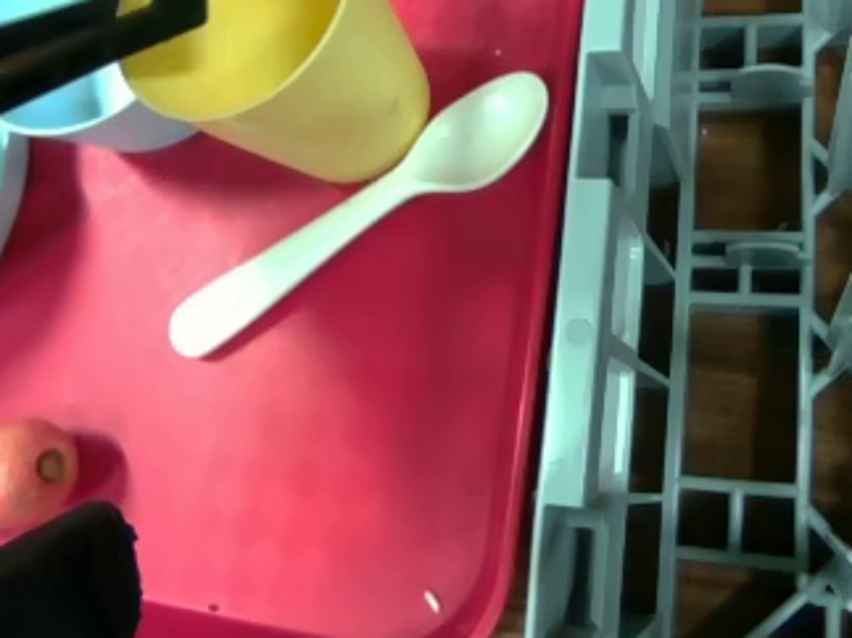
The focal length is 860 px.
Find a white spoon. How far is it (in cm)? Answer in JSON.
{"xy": [478, 138], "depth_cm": 29.1}
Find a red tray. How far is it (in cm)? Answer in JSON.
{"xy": [309, 462], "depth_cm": 28.4}
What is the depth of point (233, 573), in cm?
28.1
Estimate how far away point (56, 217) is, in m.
0.34
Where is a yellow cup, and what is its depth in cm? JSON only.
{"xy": [325, 104], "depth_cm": 24.6}
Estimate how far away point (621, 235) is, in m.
0.19
